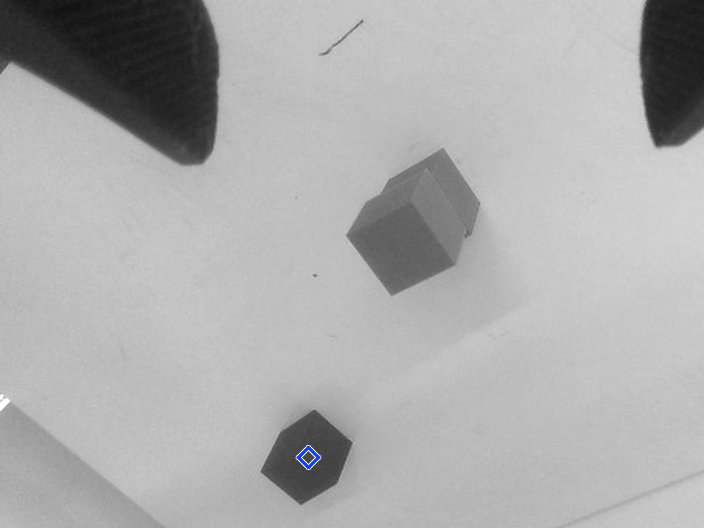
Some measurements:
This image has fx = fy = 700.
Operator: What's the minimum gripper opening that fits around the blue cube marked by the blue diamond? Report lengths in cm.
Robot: 6.9
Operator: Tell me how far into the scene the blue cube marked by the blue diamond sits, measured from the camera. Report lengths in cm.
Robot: 62.0
